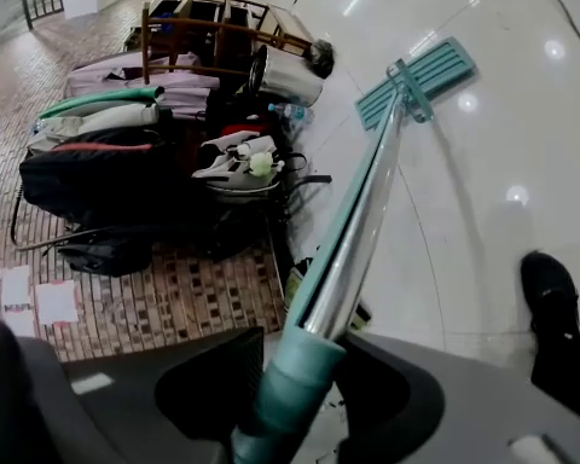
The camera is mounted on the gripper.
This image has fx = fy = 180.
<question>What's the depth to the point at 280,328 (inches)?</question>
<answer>37.9 in</answer>
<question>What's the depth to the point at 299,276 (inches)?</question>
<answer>33.8 in</answer>
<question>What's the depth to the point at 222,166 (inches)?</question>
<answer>27.3 in</answer>
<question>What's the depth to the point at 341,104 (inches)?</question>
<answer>25.0 in</answer>
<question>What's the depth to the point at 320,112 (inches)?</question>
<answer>29.6 in</answer>
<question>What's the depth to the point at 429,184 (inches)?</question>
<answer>15.9 in</answer>
